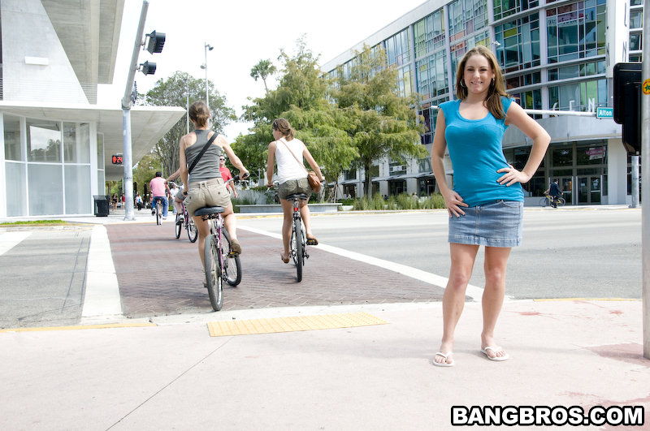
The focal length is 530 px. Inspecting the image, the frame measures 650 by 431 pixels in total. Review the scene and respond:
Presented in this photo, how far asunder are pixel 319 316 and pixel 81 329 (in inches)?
75.5

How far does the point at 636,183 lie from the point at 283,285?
30.1 metres

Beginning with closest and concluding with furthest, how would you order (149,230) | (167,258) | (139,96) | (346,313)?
(346,313), (167,258), (149,230), (139,96)

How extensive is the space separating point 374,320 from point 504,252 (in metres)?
1.47

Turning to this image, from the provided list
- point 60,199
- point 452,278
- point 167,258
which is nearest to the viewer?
point 452,278

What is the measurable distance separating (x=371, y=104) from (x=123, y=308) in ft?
116

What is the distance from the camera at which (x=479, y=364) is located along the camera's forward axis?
3.11 m

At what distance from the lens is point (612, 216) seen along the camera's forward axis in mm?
20312

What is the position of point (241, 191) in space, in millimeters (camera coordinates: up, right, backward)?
(1752, -6194, -39438)

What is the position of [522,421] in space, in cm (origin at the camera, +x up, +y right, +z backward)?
(-94, 90, -241)

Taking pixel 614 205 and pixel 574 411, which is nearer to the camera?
pixel 574 411

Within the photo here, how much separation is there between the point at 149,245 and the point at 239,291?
19.4ft

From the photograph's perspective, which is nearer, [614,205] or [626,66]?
[626,66]

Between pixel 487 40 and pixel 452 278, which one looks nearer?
pixel 452 278

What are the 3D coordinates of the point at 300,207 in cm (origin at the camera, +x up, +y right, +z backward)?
(10, -30, -642)

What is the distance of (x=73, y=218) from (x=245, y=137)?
12796 mm

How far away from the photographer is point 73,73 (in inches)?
1032

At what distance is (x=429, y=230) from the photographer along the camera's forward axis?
14281mm

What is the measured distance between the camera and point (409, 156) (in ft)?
135

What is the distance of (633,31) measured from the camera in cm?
3766

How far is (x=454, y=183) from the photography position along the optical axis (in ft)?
10.2

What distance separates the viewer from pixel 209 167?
504cm

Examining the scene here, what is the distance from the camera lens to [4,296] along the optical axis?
570 cm
